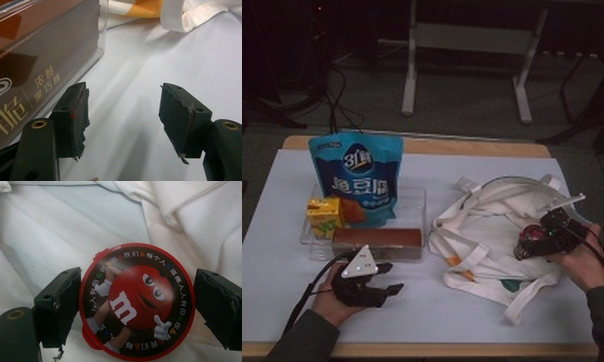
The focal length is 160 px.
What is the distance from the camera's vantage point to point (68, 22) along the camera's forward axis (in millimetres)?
102

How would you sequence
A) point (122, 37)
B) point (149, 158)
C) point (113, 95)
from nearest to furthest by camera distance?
point (149, 158) < point (113, 95) < point (122, 37)

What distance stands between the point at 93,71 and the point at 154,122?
70mm

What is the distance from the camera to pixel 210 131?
0.236ft

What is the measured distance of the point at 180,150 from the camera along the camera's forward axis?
0.079 metres

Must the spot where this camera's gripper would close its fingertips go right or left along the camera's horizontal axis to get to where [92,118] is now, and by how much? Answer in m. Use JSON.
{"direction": "left", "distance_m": 0.023}

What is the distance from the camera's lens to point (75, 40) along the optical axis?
11.7 cm

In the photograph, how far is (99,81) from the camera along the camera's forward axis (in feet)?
0.477

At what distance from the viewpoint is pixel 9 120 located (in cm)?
8.8

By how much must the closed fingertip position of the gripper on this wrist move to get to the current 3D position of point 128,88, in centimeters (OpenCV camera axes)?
(0.5, -0.4, 3.3)

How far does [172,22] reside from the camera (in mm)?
167

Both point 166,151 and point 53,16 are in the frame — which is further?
point 166,151

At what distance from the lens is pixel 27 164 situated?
0.047m

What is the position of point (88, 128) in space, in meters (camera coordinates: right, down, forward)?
(-0.024, 0.028, 0.118)

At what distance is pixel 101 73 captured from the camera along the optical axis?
0.495 ft

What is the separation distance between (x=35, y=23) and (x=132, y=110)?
0.294 ft

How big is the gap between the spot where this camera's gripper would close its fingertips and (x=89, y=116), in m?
0.033

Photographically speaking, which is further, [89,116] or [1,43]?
[89,116]

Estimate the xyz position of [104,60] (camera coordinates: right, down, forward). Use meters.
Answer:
(-0.016, -0.029, 0.161)

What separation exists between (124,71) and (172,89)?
0.073 m

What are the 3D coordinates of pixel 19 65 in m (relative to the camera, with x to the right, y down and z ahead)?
(-0.052, -0.013, 0.079)

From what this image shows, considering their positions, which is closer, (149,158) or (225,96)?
(149,158)

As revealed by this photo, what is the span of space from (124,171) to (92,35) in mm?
107

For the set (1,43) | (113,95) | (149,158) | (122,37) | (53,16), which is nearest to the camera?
(1,43)

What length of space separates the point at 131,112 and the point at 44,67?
0.235ft

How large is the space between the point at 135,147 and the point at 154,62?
90 mm

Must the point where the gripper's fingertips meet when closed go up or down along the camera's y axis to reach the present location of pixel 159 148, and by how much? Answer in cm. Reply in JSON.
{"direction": "down", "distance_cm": 3.9}
